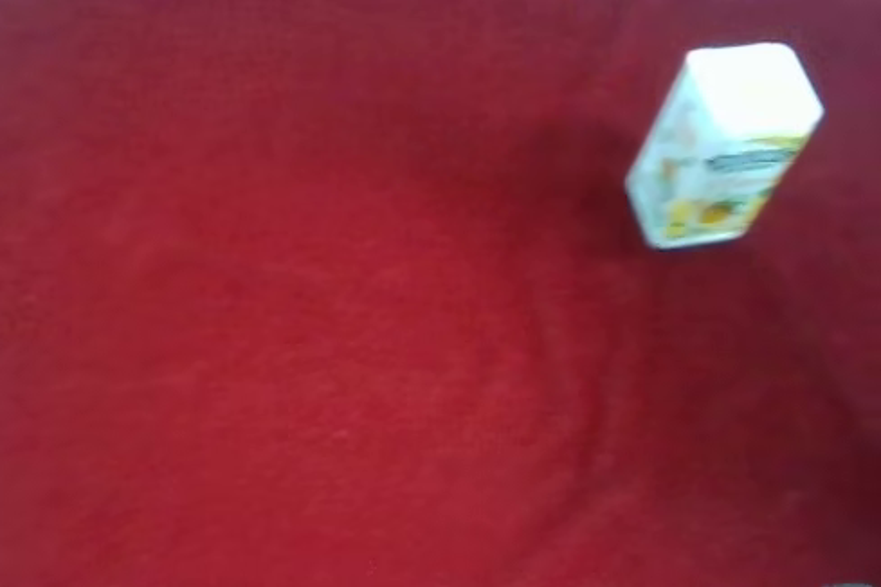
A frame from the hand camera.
**Question:** Need to know how long the small carton at column 735, row 119 is before moving on. Use cm.
**Answer:** Probably 8.9 cm.

**Question:** 11 cm wide hole, the small carton at column 735, row 119 pass or not
**Answer:** Yep

